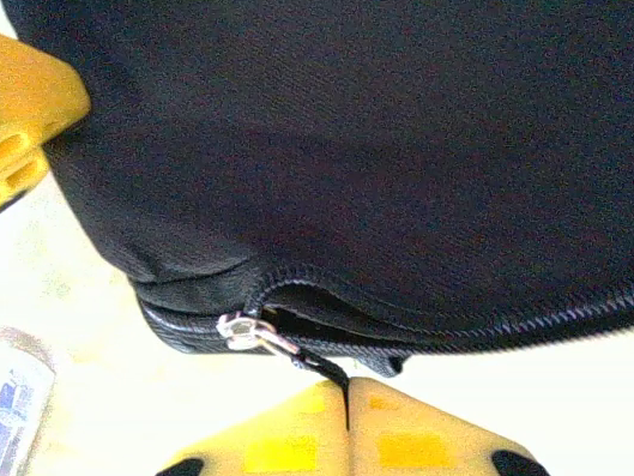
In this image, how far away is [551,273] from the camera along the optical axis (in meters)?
0.135

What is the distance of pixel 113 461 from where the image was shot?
22.6cm

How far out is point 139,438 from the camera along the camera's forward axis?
0.721 ft

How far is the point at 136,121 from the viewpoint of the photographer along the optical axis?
157 millimetres

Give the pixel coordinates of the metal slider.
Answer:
(242,329)

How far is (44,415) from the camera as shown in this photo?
24.1 cm

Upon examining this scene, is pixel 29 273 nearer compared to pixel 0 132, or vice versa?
pixel 0 132

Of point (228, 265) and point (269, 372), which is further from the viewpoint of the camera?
point (269, 372)

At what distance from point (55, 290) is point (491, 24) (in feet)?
0.737

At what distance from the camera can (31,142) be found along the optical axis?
0.130m

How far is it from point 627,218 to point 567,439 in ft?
0.256

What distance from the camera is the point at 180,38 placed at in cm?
16.3

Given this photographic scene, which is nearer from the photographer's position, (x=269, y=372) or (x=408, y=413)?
(x=408, y=413)

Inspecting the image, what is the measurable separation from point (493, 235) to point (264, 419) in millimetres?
93

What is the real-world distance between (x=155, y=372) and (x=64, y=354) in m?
0.054

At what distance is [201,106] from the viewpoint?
0.159 meters

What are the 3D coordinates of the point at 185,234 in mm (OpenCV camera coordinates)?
(-40, -1, 144)

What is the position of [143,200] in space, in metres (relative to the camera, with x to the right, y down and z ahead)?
(-0.054, -0.012, 0.147)
